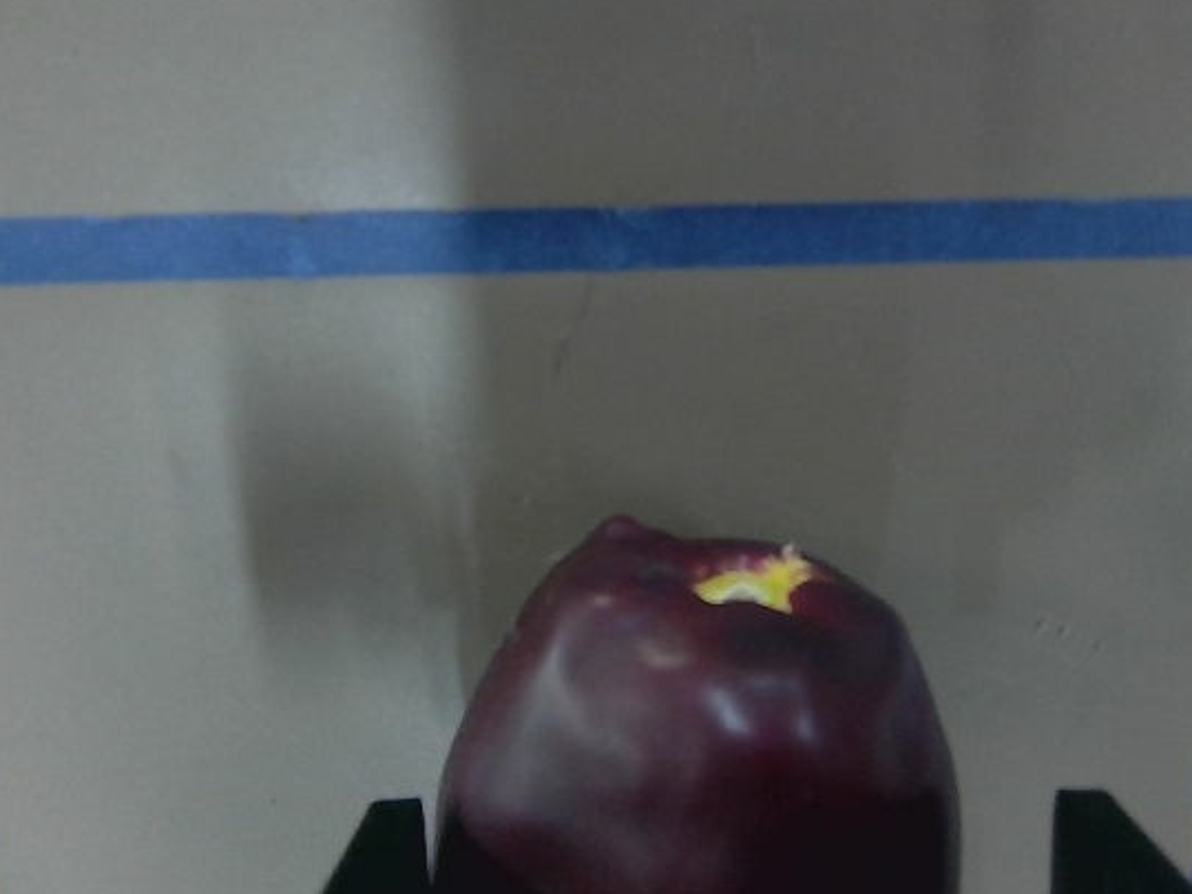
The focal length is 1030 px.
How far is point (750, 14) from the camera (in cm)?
15.0
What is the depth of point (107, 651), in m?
0.168
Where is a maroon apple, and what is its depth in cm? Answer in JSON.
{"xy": [695, 731], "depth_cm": 14.2}
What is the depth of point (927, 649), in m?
0.187
